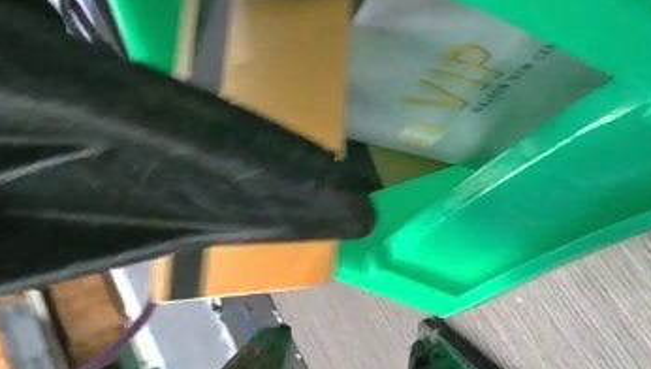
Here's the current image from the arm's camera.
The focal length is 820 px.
Prompt: Judging by depth only, is pixel (4, 352) nearer to the viewer than pixel (288, 256)?
Response: nope

Prompt: Work out how far pixel (461, 290) is from the camera's viewpoint. I need it in cm.
Response: 17.4

Prompt: Work out how far pixel (392, 25) is from the camera's viewpoint. I need it in cm.
Response: 14.6

